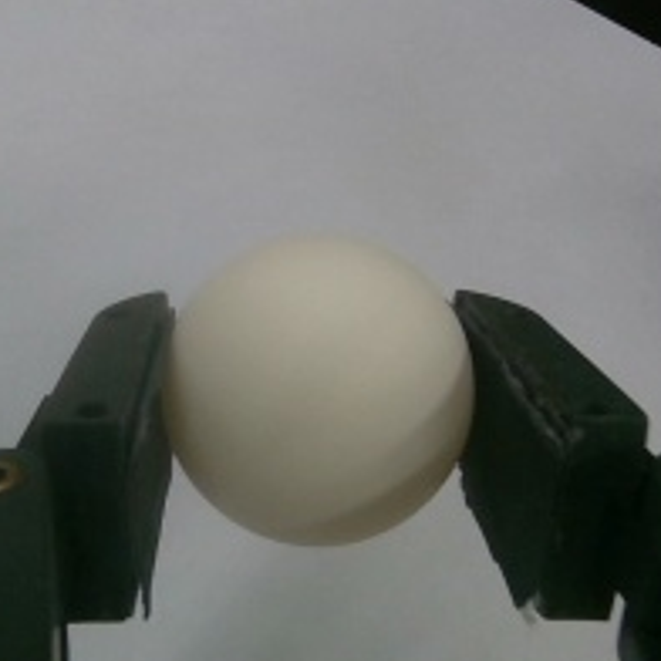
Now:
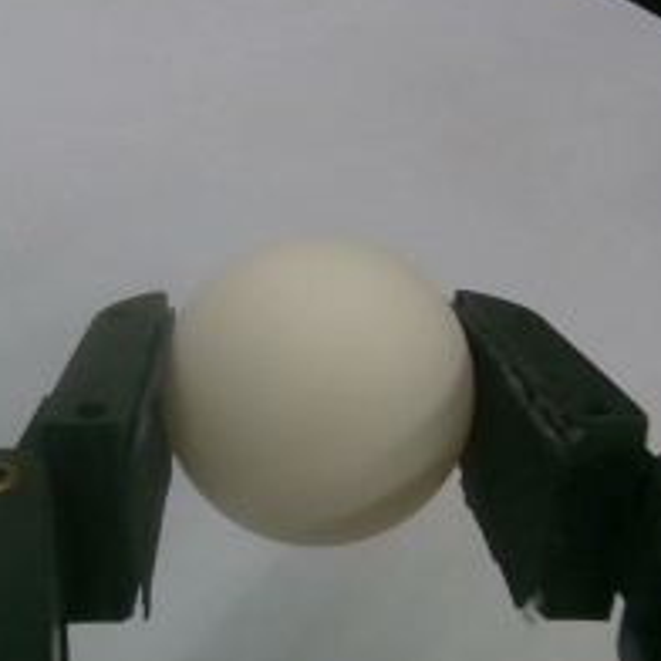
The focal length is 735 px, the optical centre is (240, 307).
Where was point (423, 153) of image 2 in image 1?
[352, 156]
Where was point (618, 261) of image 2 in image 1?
[549, 264]
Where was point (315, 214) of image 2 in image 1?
[236, 221]
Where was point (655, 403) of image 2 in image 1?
hidden
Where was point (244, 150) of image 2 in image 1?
[164, 155]
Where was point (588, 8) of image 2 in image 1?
[526, 6]
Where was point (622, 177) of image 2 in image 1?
[555, 177]
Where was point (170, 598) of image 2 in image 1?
hidden
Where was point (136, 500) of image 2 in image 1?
on the gripper
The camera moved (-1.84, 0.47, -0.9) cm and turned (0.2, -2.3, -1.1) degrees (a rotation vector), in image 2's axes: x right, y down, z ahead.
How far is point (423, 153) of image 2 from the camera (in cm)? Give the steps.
Match in image 1: (352, 156)
Lens distortion: small
Corrected for the turn = (352, 156) rotated by (-0.2, 2.3, 1.1) degrees = (385, 160)
Parallax in x = 385 - 423 = -38 px
Pixels from centre = 385 - 240 = 145 px
Depth = (focal length · move right - pixels from centre · move ahead) / parallax = (735 · (-1.84) - 145 · (-0.9)) / (-38) = (-1352.4 - (-130.5)) / (-38) = -1221.9 / (-38) = 32.2 cm
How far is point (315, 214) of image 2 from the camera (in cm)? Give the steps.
Match in image 1: (236, 221)
Lens distortion: small
Corrected for the turn = (236, 221) rotated by (-0.2, 2.3, 1.1) degrees = (267, 224)
Parallax in x = 267 - 315 = -48 px
Pixels from centre = 267 - 240 = 27 px
Depth = (focal length · move right - pixels from centre · move ahead) / parallax = (735 · (-1.84) - 27 · (-0.9)) / (-48) = (-1352.4 - (-24.3)) / (-48) = -1328.1 / (-48) = 27.7 cm
